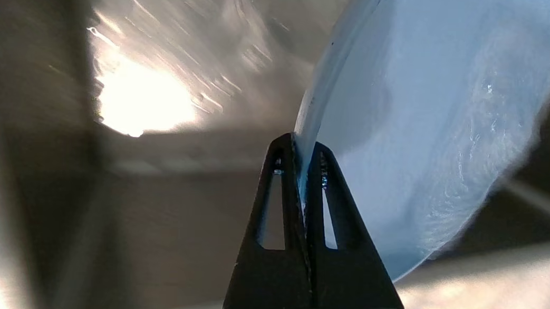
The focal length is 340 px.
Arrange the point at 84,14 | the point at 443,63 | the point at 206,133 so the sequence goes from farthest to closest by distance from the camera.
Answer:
1. the point at 206,133
2. the point at 84,14
3. the point at 443,63

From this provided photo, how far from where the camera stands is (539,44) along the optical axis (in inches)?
6.86

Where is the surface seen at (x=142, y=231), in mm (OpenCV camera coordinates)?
(-115, 67, 292)

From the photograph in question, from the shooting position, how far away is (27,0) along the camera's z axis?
0.726ft

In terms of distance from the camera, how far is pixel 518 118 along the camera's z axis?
19.5 cm

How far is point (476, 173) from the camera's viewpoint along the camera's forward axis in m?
0.198

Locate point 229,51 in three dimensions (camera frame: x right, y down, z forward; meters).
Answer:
(-0.049, -0.112, 0.373)

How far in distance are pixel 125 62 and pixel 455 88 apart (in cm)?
29.4

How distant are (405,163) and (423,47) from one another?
0.057 meters

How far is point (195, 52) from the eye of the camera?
35.9 cm

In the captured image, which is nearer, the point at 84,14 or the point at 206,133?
the point at 84,14

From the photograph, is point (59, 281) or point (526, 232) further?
point (526, 232)

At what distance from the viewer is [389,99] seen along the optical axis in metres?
0.157

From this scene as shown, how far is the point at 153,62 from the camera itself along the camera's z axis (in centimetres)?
34.6

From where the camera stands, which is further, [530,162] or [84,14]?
[530,162]

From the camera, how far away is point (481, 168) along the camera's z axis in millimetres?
198

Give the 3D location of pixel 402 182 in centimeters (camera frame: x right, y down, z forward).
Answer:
(6.6, 1.5, 17.9)

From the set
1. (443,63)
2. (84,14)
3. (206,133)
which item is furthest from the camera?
(206,133)

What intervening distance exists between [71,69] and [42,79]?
67 mm

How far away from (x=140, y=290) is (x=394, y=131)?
0.202 metres

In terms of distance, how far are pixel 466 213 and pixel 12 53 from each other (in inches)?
11.24

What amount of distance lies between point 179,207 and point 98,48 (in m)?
0.170

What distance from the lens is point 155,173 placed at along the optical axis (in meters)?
0.376
